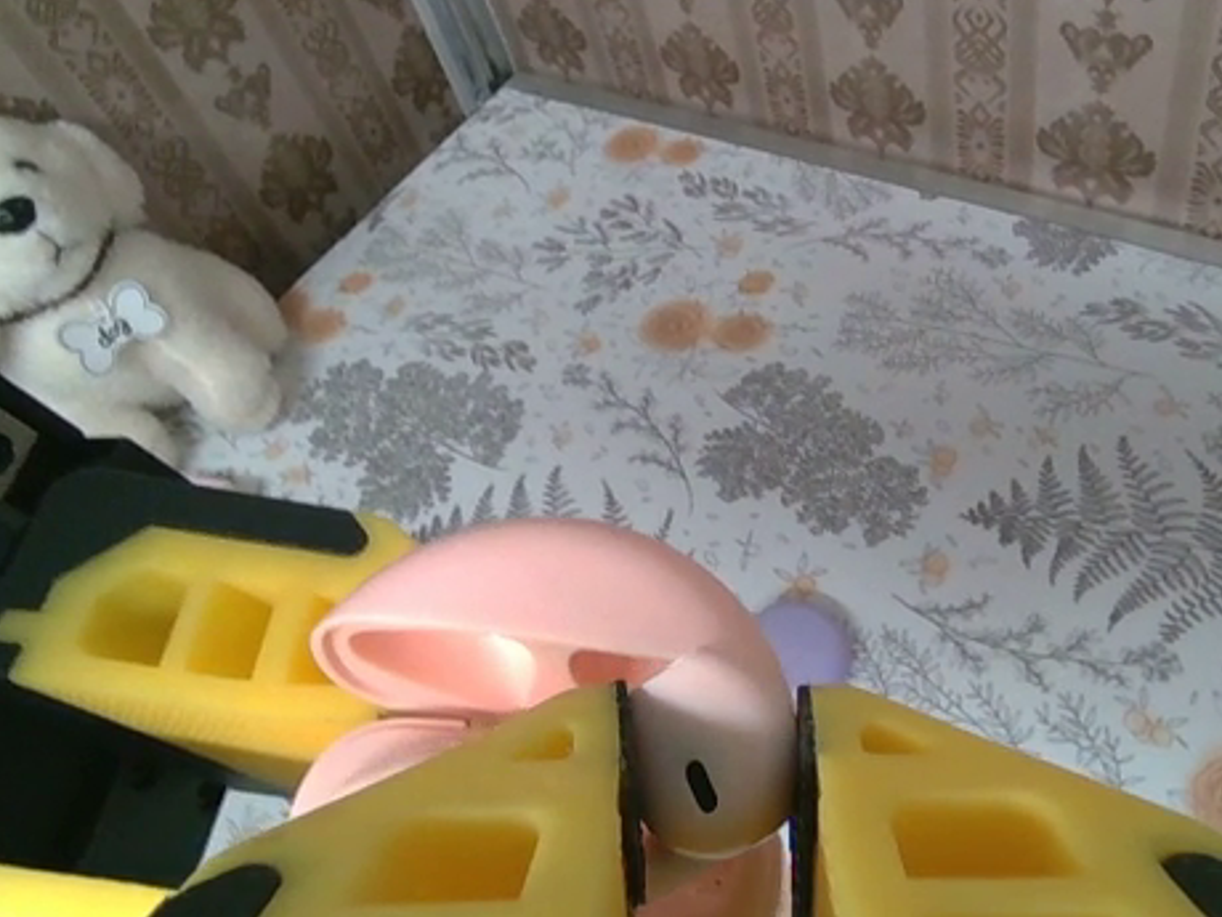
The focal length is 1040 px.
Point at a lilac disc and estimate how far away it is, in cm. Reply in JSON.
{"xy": [811, 641], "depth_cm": 44.8}
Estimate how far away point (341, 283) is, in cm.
70.3
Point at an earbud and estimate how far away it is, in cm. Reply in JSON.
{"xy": [715, 718], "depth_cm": 9.0}
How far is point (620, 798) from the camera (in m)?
0.071
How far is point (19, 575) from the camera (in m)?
0.116
